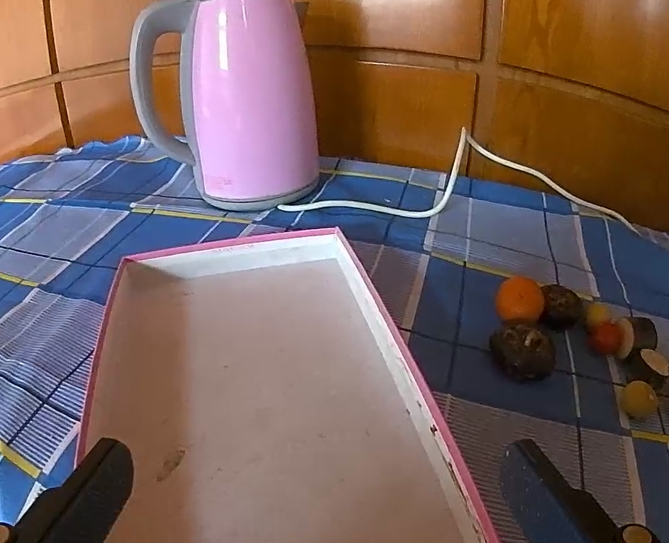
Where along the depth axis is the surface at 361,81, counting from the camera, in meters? Close to 0.546 m.
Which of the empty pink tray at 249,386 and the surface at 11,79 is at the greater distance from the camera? The surface at 11,79, it's more distant.
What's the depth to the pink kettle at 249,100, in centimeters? That's 40.1 cm.
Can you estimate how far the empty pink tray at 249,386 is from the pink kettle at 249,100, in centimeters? Straight line: 28.0 cm.
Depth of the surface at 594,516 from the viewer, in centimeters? 6.6 cm from the camera.
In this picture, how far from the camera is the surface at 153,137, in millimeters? 414 mm from the camera.
